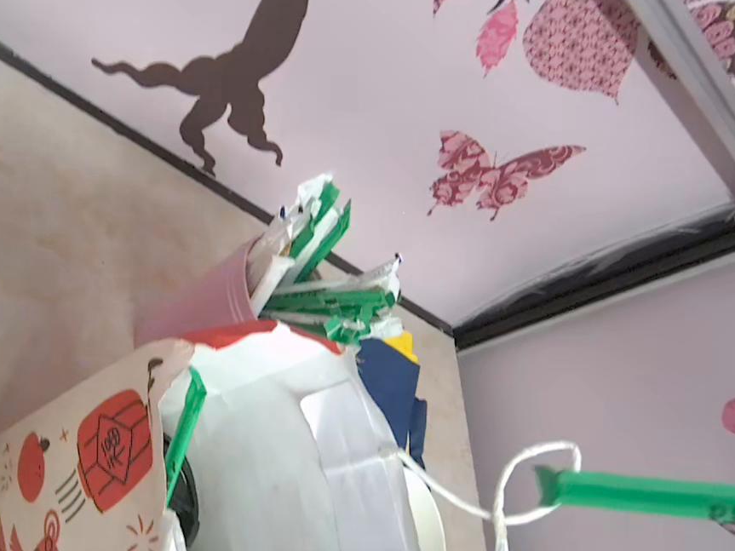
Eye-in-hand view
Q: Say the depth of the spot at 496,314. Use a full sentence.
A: The image puts the spot at 496,314 at a depth of 1.07 m.
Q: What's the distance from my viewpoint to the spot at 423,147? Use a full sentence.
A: Along the camera's viewing axis, the spot at 423,147 is 0.76 m out.
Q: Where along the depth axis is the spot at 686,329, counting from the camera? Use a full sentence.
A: The image puts the spot at 686,329 at a depth of 0.90 m.
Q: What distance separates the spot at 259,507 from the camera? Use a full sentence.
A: The image puts the spot at 259,507 at a depth of 0.35 m.
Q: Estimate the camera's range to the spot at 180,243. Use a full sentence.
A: The distance from the camera to the spot at 180,243 is 0.60 m.
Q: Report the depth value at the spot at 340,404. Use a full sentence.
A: The spot at 340,404 has a depth from the camera of 0.32 m.
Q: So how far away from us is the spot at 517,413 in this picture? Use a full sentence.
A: From the viewpoint of this photo, the spot at 517,413 is 0.99 m away.
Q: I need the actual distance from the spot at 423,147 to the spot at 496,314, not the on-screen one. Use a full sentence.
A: The spot at 423,147 and the spot at 496,314 sit about 0.40 m from each other.
